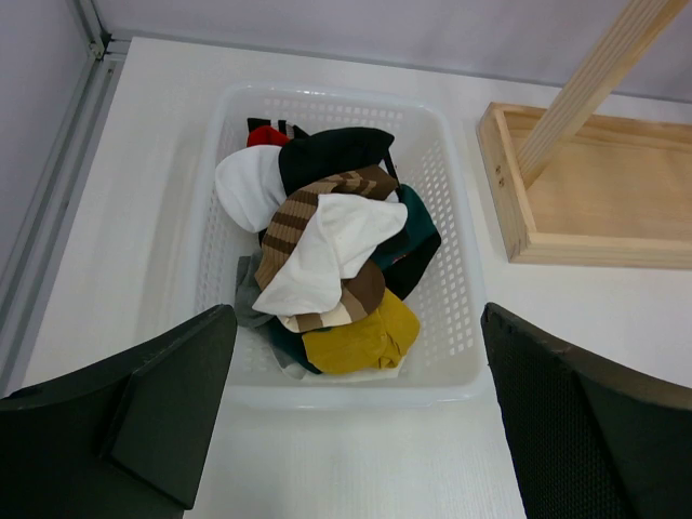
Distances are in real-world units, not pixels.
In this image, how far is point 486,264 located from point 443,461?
0.782 ft

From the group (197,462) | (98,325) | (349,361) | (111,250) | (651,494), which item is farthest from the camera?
(111,250)

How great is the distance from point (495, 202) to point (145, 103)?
49.2 centimetres

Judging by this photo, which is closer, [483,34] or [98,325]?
[98,325]

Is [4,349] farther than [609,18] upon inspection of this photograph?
No

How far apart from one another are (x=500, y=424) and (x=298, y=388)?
0.776 feet

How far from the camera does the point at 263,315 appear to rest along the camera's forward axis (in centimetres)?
41.3

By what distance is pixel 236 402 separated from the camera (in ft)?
1.01

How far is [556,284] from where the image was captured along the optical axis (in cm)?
53.1

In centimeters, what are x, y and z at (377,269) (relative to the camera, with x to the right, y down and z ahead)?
(2.6, 1.0, 42.2)

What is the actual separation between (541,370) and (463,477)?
361 millimetres

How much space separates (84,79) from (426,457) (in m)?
0.67

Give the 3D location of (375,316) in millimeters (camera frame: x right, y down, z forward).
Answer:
(23, 54, 404)

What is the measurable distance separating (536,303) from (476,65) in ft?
1.46

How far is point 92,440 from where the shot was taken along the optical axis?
0.240 ft

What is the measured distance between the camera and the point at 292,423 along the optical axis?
1.321ft

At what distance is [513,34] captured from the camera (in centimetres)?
67.9

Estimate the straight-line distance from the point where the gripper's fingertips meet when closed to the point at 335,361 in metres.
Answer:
0.24

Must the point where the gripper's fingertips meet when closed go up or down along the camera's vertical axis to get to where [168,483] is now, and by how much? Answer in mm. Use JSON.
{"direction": "down", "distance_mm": 35}

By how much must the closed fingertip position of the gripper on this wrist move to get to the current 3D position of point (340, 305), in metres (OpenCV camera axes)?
(-0.012, 0.023, 0.247)

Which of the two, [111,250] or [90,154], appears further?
[90,154]

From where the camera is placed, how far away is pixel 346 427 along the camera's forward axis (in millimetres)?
409

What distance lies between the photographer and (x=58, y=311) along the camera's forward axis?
0.42m

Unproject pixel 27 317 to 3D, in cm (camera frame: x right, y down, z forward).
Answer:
(-33.0, 5.8, 42.5)

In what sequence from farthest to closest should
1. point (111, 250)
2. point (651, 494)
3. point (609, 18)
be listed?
point (609, 18)
point (111, 250)
point (651, 494)

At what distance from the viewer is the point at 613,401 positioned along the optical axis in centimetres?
7.1

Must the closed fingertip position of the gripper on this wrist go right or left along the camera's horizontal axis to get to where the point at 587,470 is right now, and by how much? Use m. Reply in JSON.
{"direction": "right", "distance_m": 0.044}
